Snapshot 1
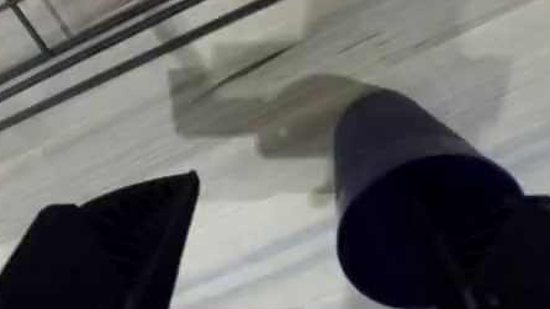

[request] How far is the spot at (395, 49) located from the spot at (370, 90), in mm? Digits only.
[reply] 26
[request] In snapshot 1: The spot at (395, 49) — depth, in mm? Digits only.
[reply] 247
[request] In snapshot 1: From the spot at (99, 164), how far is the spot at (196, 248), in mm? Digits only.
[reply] 83
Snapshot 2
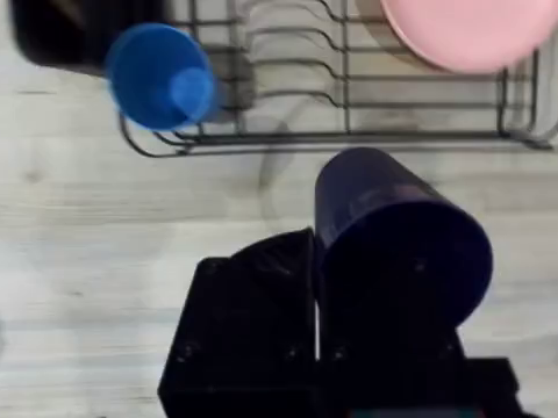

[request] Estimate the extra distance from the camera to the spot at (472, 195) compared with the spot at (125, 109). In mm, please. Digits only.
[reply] 122
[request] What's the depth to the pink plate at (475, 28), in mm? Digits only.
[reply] 391
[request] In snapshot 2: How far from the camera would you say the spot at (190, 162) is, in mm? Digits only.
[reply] 449
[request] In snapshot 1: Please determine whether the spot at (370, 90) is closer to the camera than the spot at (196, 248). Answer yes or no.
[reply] Yes
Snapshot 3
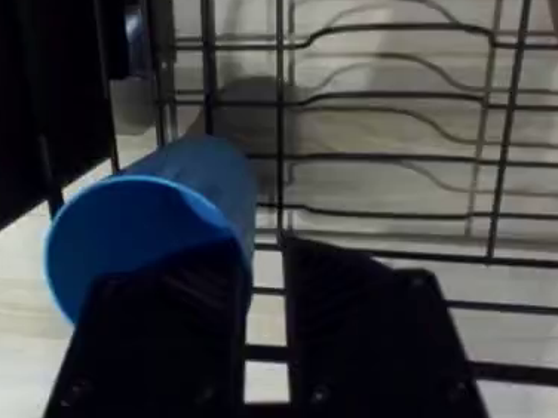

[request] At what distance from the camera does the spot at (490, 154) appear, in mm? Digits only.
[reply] 284
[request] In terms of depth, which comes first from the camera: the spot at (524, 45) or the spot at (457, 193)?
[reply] spot at (524, 45)
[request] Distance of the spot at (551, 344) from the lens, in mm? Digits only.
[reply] 322
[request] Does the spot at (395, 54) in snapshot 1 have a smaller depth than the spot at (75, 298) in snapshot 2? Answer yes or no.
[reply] Yes
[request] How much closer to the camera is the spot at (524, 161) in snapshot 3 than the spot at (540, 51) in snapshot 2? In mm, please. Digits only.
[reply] 135
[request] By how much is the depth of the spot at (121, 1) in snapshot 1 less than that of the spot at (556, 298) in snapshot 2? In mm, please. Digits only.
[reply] 228
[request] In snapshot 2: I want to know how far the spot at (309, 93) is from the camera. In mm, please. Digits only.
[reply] 433
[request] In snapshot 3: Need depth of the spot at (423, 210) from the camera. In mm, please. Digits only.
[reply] 300
